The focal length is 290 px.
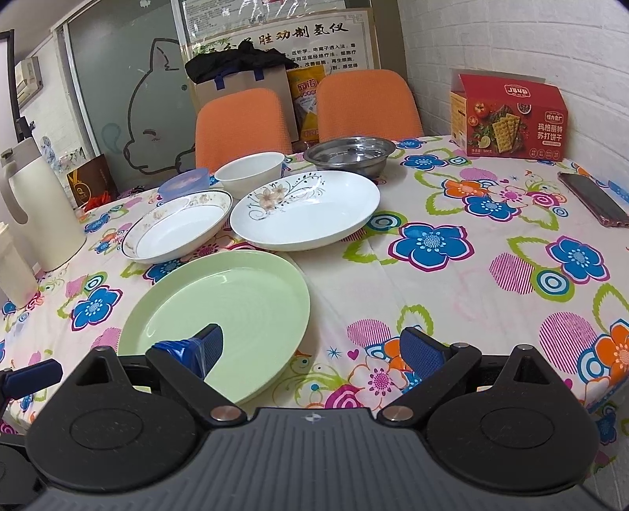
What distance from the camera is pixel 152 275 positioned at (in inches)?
12.91

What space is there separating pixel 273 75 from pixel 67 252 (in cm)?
108.2

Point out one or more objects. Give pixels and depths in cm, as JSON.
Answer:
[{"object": "flowered table", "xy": [464, 275], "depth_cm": 24.4}]

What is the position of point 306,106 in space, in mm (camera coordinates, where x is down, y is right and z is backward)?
(-695, -45, -1229)

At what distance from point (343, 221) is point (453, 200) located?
15.2cm

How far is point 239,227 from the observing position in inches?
13.15

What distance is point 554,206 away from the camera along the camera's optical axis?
304 mm

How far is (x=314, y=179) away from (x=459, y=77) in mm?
363

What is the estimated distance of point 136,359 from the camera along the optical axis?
79 millimetres

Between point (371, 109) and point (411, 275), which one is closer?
point (411, 275)

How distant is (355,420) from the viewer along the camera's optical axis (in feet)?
0.178

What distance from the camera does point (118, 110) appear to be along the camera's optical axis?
128.4 centimetres

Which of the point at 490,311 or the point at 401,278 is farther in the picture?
the point at 401,278

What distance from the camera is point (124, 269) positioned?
1.157ft

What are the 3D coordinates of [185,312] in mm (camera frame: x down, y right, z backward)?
(54, -127, -265)

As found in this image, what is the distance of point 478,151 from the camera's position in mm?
458

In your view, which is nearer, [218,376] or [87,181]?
[218,376]

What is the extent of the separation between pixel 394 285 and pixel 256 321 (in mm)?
124
